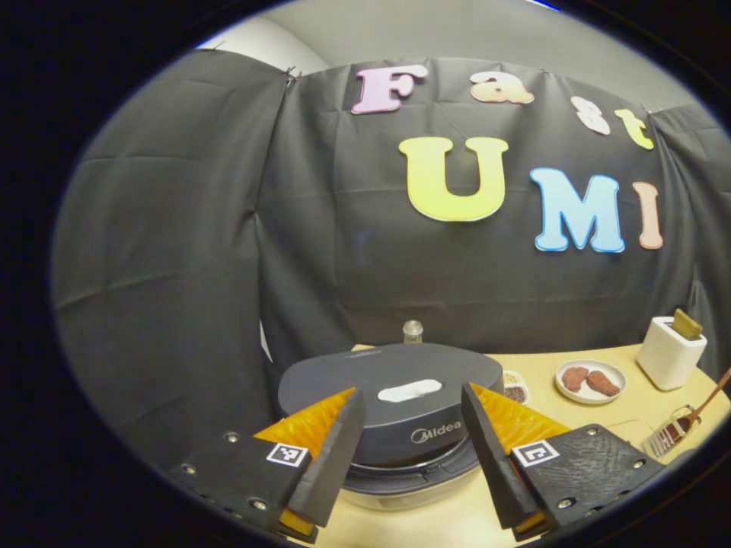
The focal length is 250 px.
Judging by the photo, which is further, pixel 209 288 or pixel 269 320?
pixel 269 320

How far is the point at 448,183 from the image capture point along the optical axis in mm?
653

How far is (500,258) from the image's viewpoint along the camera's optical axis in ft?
2.016

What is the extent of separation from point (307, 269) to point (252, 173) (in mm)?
491

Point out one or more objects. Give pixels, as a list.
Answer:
- rice cooker [390,415]

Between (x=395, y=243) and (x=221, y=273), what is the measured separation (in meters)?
0.586

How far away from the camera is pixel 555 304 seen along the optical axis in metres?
0.564

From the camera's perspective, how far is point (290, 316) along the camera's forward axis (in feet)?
2.905

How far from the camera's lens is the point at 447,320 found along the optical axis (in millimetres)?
691

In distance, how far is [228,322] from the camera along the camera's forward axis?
2.374ft

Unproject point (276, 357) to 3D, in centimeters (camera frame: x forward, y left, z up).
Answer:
(94.5, 40.0, -39.8)

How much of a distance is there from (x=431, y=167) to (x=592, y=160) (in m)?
0.575

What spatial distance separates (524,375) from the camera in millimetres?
470

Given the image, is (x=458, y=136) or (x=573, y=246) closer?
(x=573, y=246)

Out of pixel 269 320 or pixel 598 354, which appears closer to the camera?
pixel 598 354

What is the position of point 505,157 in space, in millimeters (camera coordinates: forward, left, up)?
(574, -412, 418)

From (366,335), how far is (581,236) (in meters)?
0.792

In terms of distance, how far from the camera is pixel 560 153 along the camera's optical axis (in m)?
0.497
